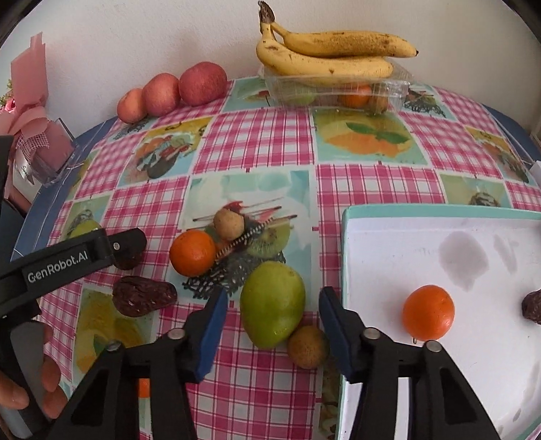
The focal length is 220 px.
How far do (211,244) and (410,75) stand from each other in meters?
0.286

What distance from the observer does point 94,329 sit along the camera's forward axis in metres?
0.143

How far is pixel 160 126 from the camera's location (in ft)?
0.965

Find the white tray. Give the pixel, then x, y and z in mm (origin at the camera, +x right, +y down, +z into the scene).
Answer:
[380, 240], at (81, 14, 148)

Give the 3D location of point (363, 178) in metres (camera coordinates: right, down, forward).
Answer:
(0.080, -0.037, 0.177)

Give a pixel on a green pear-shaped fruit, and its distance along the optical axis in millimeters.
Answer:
[272,303], 112 millimeters

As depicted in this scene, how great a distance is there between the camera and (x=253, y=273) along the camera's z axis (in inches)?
4.93

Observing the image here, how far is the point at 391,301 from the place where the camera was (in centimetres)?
12.5

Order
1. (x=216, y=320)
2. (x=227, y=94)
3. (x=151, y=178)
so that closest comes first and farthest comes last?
(x=216, y=320) < (x=151, y=178) < (x=227, y=94)

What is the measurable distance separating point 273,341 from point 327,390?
0.169 ft

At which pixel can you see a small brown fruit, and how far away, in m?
(229,223), 0.155 m

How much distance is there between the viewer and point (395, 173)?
0.570 feet

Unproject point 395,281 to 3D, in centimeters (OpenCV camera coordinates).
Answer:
(8.7, 4.1, 13.1)

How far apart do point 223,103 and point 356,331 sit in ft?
1.087

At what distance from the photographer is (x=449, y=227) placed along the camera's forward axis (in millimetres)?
139

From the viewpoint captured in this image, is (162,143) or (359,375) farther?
(162,143)

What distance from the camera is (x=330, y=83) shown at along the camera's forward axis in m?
0.198

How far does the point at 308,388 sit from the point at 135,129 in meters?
0.429

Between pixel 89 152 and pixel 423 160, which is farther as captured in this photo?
pixel 89 152

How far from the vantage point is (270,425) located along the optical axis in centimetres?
9.6
